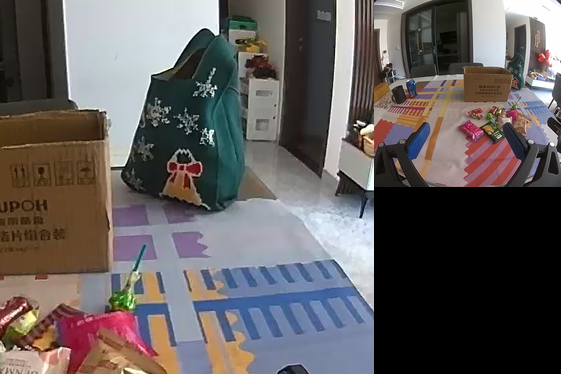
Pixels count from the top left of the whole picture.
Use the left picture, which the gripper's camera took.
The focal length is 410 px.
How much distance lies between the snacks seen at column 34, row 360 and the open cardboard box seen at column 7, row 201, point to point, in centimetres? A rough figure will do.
17 cm
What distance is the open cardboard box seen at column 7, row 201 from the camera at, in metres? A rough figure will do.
0.37 m
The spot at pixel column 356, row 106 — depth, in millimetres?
2543 mm
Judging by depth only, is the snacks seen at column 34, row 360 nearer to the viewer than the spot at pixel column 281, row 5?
yes
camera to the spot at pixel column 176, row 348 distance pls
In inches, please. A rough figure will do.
13 in
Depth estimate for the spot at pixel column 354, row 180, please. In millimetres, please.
2467 mm
